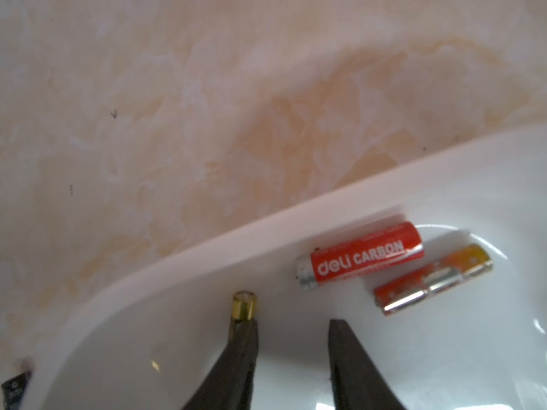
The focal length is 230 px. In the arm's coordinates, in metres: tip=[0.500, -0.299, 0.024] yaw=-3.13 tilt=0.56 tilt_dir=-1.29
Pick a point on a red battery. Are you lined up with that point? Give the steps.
Red battery: pixel (391, 246)
Spot straight below the gripper: (295, 321)
Gap right in the picture ≈ 0.039 m
Gap up in the picture ≈ 0.034 m
Picture right, in the arm's axes = (cos(yaw), sin(yaw)) = (cos(-3.13), sin(-3.13)) = (-1.000, -0.012)
Picture up, in the arm's axes = (-sin(yaw), cos(yaw)) = (0.012, -1.000)
Move = gap right × picture right + gap up × picture up = 0.039 × (-1.000, -0.012) + 0.034 × (0.012, -1.000) = (-0.039, -0.034) m
Target = tip + move = (0.500, -0.299) + (-0.039, -0.034) = (0.461, -0.333) m
Length of the move = √((-0.039)² + (-0.034)²) = 0.052 m
Lined up (within 0.02 m)? 0.052 ≥ 0.02, so no
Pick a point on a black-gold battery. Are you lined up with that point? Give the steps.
Black-gold battery: pixel (243, 306)
Spot straight below the gripper: (295, 321)
Gap right in the picture ≈ -0.023 m
Gap up in the picture ≈ 0.007 m
Picture right, in the arm's axes = (cos(yaw), sin(yaw)) = (cos(-3.13), sin(-3.13)) = (-1.000, -0.012)
Picture up, in the arm's axes = (-sin(yaw), cos(yaw)) = (0.012, -1.000)
Move = gap right × picture right + gap up × picture up = -0.023 × (-1.000, -0.012) + 0.007 × (0.012, -1.000) = (0.023, -0.007) m
Target = tip + move = (0.500, -0.299) + (0.023, -0.007) = (0.523, -0.306) m
Length of the move = √(0.023² + (-0.007)²) = 0.024 m
Lined up (within 0.02 m)? 0.024 ≥ 0.02, so no
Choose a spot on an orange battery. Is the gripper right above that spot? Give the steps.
Orange battery: pixel (469, 262)
Spot straight below the gripper: (295, 321)
Gap right in the picture ≈ 0.070 m
Gap up in the picture ≈ 0.027 m
Picture right, in the arm's axes = (cos(yaw), sin(yaw)) = (cos(-3.13), sin(-3.13)) = (-1.000, -0.012)
Picture up, in the arm's axes = (-sin(yaw), cos(yaw)) = (0.012, -1.000)
Move = gap right × picture right + gap up × picture up = 0.070 × (-1.000, -0.012) + 0.027 × (0.012, -1.000) = (-0.070, -0.028) m
Target = tip + move = (0.500, -0.299) + (-0.070, -0.028) = (0.430, -0.327) m
Length of the move = √((-0.070)² + (-0.028)²) = 0.075 m
Lined up (within 0.02 m)? 0.075 ≥ 0.02, so no
